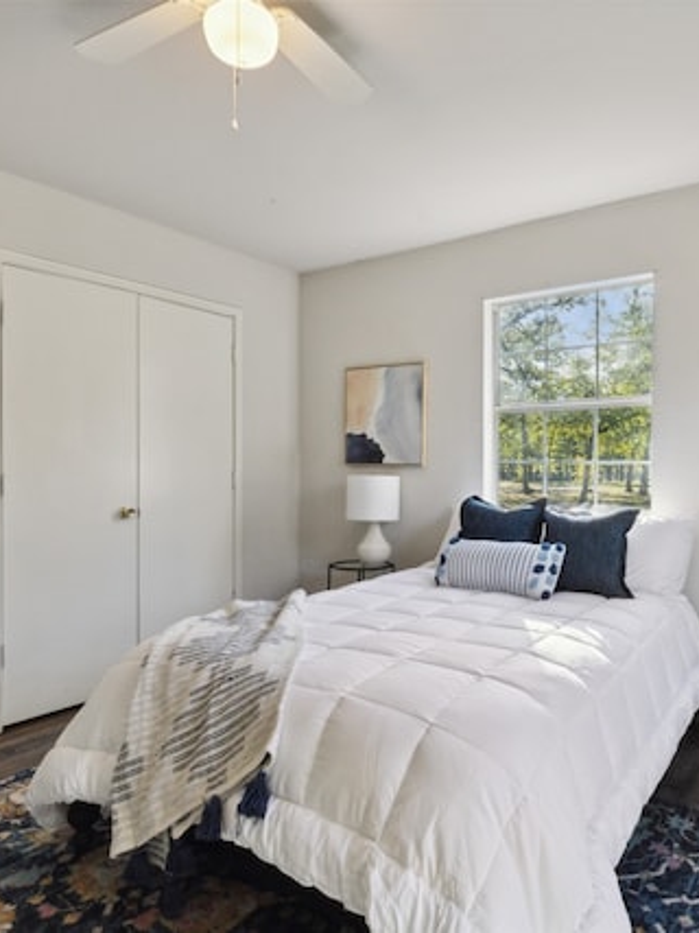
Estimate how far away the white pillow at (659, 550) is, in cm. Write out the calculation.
Edge pixels: (660, 515), (660, 596)
Physical size ≈ 34.3 cm
Size in the image = 596 − 515 = 81 px
Focal length ≈ 640 px
Depth = focal length × physical size / size in the image = 640 × 34.3 / 81 = 271.0 cm
